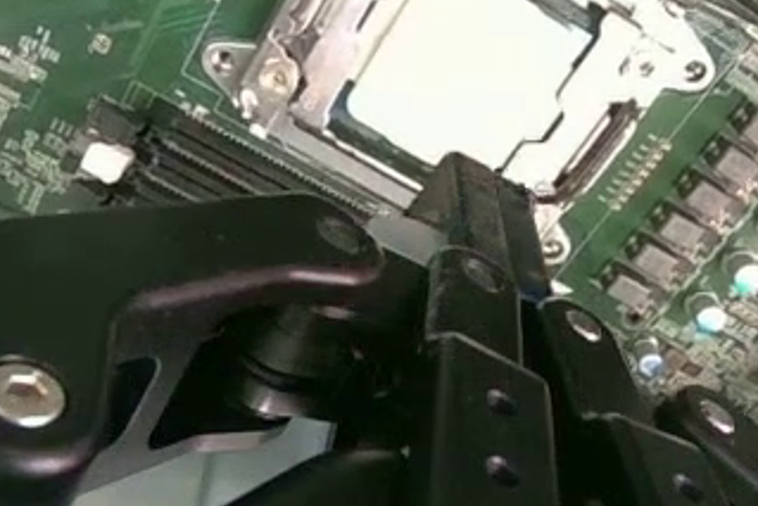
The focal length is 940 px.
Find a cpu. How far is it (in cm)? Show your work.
Position in the image: (471, 60)
Edges: (387, 30), (553, 123)
Span in the image = √((553 − 387)² + (123 − 30)²) = 190 px
Real span ≈ 4.5 cm
Distance from the camera = focal length × real span ÷ span in the image = 940 × 4.5 ÷ 190 = 22.3 cm
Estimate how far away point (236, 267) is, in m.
0.096
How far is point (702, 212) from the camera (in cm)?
23.6
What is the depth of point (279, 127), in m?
0.228
